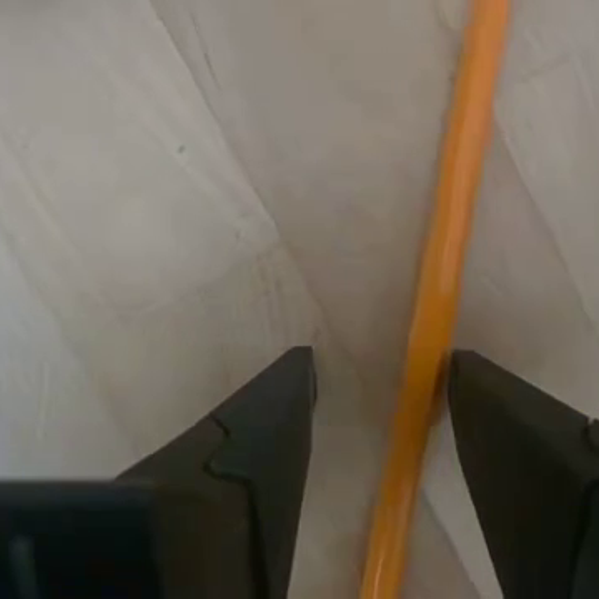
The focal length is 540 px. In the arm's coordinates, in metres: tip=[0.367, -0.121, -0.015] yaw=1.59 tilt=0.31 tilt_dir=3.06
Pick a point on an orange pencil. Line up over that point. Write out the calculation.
Orange pencil: pixel (441, 316)
Spot straight below the gripper: (377, 389)
Error right in the picture ~ 0.011 m
Error up in the picture ~ 0.016 m
Picture right, in the arm's axes = (cos(yaw), sin(yaw)) = (cos(1.59), sin(1.59)) = (-0.019, 1.000)
Picture up, in the arm's axes = (-sin(yaw), cos(yaw)) = (-1.000, -0.019)
Move = error right * picture right + error up * picture up = 0.011 * (-0.019, 1.000) + 0.016 * (-1.000, -0.019) = (-0.016, 0.011) m
Goal = tip + move = (0.367, -0.121) + (-0.016, 0.011) = (0.351, -0.110) m
Distance to move = sqrt((-0.016)**2 + 0.011**2) = 0.019 m
Already lined up (within 0.02 m)? 0.019 < 0.02, so yes
